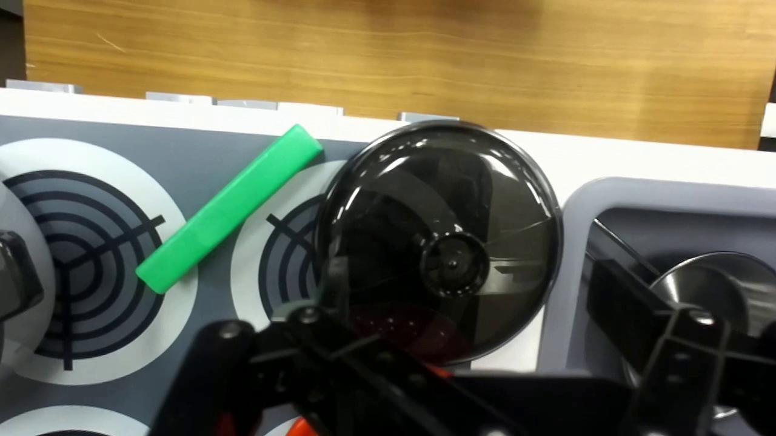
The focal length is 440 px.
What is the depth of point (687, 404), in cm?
7.8
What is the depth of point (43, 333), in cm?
20.5
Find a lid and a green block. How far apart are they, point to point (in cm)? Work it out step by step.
Lid: pixel (440, 212), depth ≈ 20.9 cm
Green block: pixel (294, 149), depth ≈ 18.9 cm
Gap in the image plane ≈ 6.9 cm
Depth gap = 20.9 - 18.9 = 2.0 cm
Distance = sqrt(gap in the image plane^2 + depth gap^2) = sqrt(6.9^2 + 2.0^2) = 7.2 cm
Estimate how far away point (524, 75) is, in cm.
72.9
